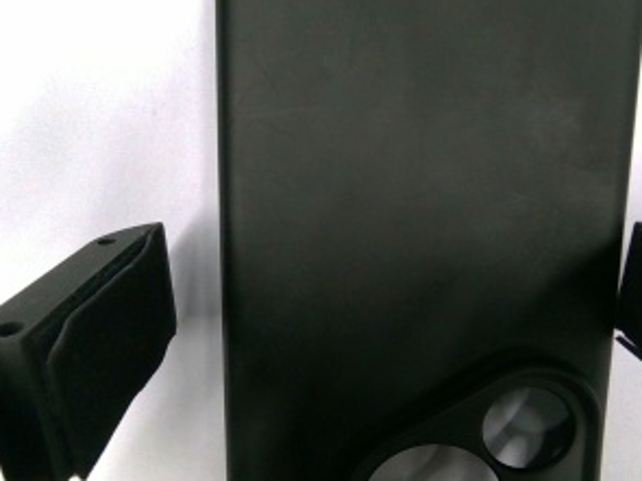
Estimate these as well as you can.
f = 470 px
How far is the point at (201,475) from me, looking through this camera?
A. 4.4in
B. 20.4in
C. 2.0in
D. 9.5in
A. 4.4in
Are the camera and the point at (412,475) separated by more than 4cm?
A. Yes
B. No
A. Yes
